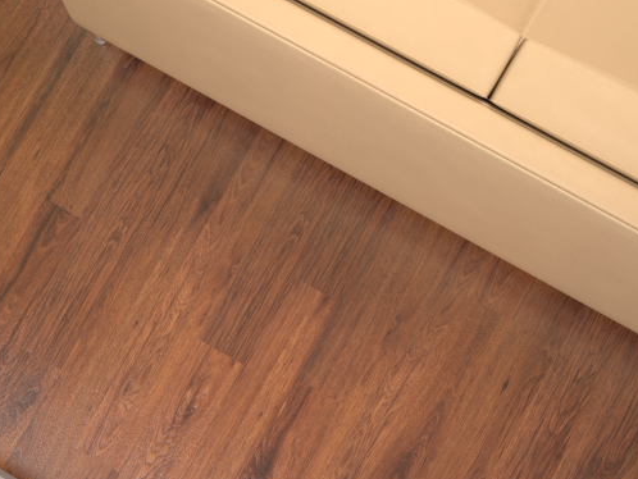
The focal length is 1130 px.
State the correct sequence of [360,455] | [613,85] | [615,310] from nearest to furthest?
1. [613,85]
2. [615,310]
3. [360,455]

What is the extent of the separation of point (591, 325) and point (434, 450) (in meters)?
0.47

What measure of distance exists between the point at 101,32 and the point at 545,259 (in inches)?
43.1

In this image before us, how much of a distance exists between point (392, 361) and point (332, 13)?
1.00m

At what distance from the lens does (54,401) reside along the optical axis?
8.66 ft

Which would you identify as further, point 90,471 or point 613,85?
point 90,471

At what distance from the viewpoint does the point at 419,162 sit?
220 centimetres

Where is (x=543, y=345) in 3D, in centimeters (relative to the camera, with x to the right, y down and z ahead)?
(52, 25, 272)

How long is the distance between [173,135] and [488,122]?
3.34 ft

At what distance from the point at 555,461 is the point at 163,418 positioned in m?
0.92

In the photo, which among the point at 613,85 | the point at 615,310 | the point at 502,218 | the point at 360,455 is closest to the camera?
the point at 613,85

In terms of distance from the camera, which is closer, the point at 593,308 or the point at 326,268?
the point at 593,308

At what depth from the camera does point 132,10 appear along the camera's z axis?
2.26 meters

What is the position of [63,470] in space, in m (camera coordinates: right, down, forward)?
(-0.60, 0.55, 2.62)

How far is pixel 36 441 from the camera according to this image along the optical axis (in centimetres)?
262

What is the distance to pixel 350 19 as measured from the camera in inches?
77.6

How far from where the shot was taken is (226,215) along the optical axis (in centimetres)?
273

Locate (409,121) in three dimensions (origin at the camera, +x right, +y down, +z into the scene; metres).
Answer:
(0.16, -0.21, 2.01)

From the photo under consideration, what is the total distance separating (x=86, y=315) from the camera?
8.79ft

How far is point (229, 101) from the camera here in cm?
252

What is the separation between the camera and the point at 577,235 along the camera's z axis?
2112 mm

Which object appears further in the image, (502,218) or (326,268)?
(326,268)

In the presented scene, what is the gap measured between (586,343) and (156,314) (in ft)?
3.33
